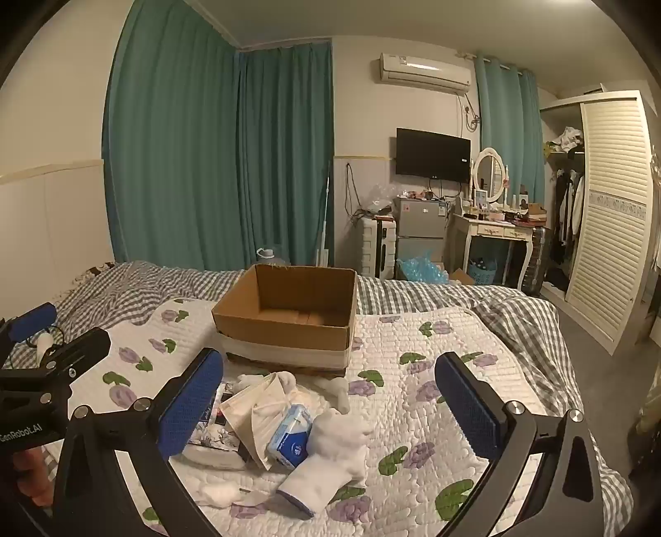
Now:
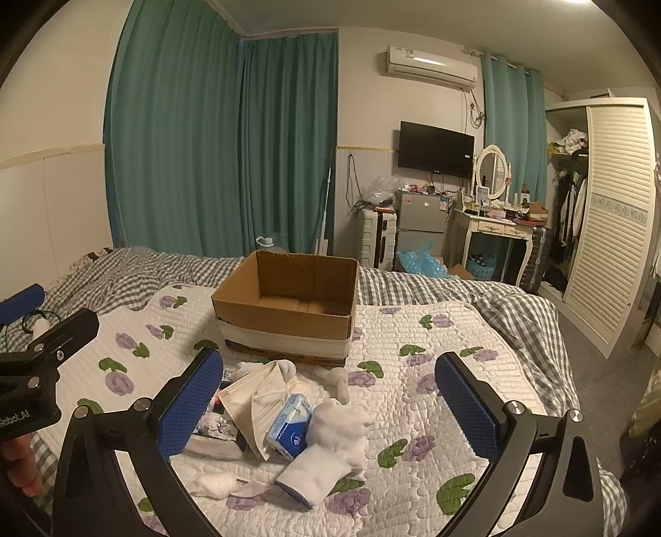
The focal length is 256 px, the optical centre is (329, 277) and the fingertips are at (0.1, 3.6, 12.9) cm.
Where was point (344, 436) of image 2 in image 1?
[344, 445]
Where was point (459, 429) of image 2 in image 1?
[458, 433]
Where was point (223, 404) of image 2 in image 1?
[224, 415]
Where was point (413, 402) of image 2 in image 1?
[413, 410]
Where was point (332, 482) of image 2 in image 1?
[332, 490]
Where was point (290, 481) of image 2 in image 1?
[291, 490]
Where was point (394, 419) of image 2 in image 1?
[394, 427]
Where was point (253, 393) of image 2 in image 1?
[253, 404]
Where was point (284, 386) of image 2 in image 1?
[284, 398]
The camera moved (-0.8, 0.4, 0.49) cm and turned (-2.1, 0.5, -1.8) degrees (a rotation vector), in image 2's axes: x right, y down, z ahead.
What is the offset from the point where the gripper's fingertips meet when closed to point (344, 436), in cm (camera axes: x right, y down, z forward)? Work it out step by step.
In image 1: (344, 445)
Lens distortion: too large to triangulate
Estimated depth ≈ 24.5 cm
Right of the camera ≈ 1.7 cm
Down from the camera ≈ 17.7 cm
Offset = (right, down, depth) − fingertips = (1.7, 17.7, 24.5) − (0.1, 3.6, 12.9) = (1.6, 14.1, 11.6) cm
Between the fingers? no
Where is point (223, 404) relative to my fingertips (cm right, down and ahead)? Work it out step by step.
In image 1: (224, 415)
Lens distortion: too large to triangulate
Estimated depth ≈ 23.9 cm
Right of the camera ≈ -11.7 cm
Down from the camera ≈ 14.0 cm
Offset = (right, down, depth) − fingertips = (-11.7, 14.0, 23.9) − (0.1, 3.6, 12.9) = (-11.8, 10.4, 11.0) cm
Between the fingers? no
